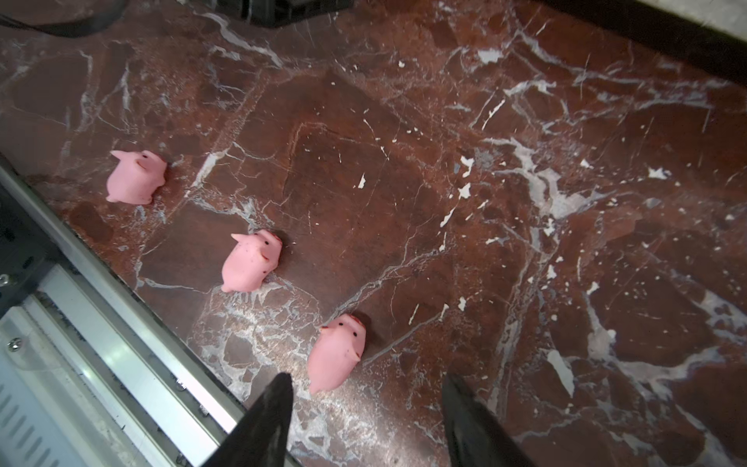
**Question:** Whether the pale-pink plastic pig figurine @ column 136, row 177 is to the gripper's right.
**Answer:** Nope

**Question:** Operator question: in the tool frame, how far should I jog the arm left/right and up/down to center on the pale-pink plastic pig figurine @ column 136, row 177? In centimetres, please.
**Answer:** 18.3 centimetres left; 3.0 centimetres up

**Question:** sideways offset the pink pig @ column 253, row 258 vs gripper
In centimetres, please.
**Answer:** 7.7 centimetres left

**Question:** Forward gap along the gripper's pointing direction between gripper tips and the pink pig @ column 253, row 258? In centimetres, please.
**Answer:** 10.0 centimetres

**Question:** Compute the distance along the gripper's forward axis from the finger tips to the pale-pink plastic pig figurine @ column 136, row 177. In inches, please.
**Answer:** 6.0 inches

